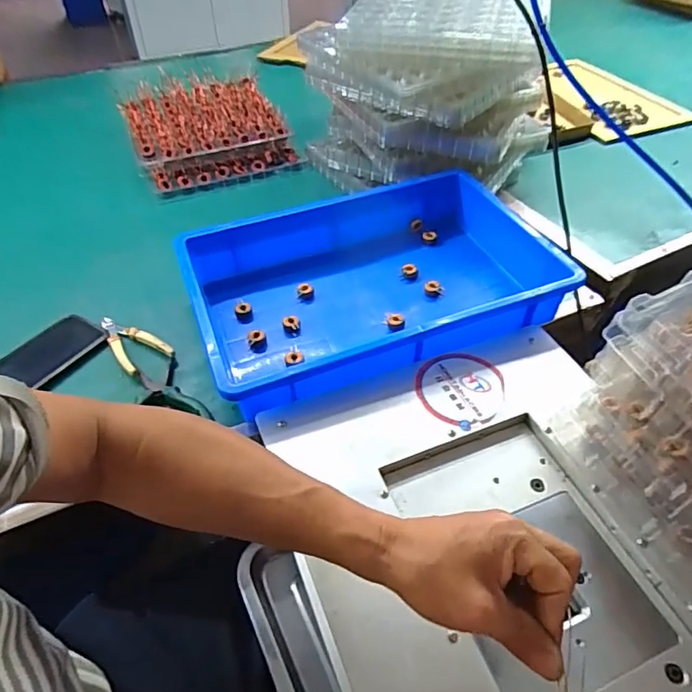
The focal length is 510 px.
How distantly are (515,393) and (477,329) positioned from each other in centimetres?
8.3

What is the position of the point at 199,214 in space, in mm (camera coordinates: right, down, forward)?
(-246, -219, 860)

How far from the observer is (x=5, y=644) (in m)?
0.312

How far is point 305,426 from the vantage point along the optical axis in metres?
0.516

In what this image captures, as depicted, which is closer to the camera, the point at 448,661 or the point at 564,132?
the point at 448,661

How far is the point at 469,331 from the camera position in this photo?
57.6cm

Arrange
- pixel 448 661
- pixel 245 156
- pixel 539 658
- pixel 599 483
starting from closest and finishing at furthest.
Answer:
pixel 539 658, pixel 448 661, pixel 599 483, pixel 245 156

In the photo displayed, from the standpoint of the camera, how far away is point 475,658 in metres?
0.375

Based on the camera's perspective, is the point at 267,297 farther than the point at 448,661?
Yes

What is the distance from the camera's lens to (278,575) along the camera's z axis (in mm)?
568

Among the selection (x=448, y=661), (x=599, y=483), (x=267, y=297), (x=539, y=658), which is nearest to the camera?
(x=539, y=658)

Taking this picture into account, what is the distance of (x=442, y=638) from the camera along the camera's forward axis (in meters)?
0.384

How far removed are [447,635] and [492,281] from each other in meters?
0.472

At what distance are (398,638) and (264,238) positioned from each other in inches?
20.55

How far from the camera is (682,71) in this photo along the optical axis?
1263 mm

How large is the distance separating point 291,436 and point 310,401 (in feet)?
0.150

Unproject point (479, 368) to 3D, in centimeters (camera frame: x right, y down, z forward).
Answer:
(14.7, 2.4, 56.3)

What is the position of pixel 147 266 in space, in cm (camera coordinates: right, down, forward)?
(-28.3, -11.3, 73.2)

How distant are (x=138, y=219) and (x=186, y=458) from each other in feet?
1.994

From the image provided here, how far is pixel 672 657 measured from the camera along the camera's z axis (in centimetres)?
38.7

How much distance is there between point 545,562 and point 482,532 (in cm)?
4.0

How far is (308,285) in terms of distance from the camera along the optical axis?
0.696m

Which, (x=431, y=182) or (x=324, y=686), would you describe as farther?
(x=431, y=182)
